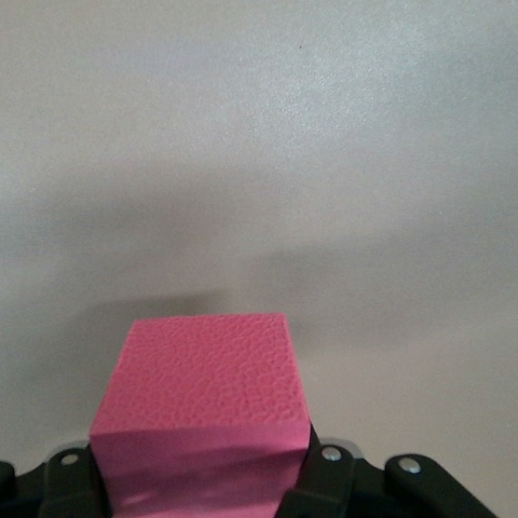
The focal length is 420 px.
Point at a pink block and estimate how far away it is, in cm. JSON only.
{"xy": [201, 431], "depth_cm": 11.0}
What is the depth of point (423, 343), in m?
0.251
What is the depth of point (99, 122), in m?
0.209
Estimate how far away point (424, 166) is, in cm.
22.2
